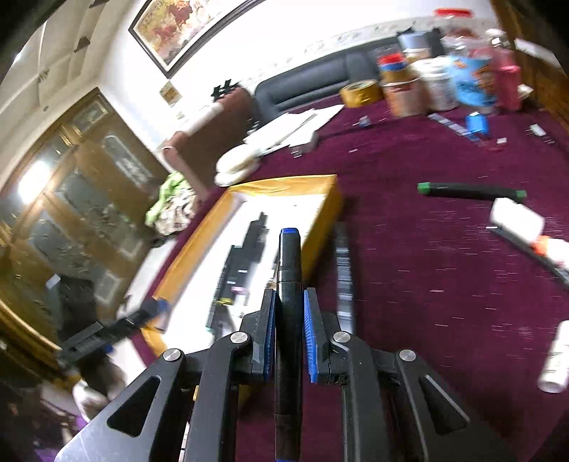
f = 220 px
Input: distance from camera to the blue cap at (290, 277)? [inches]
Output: 4.6
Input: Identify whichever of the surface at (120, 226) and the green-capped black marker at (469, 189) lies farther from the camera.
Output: surface at (120, 226)
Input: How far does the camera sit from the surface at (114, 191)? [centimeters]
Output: 224.4
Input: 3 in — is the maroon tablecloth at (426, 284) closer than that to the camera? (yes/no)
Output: no
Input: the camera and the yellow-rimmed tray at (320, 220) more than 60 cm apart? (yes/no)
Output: no
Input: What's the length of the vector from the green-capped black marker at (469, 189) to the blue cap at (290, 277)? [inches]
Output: 9.2
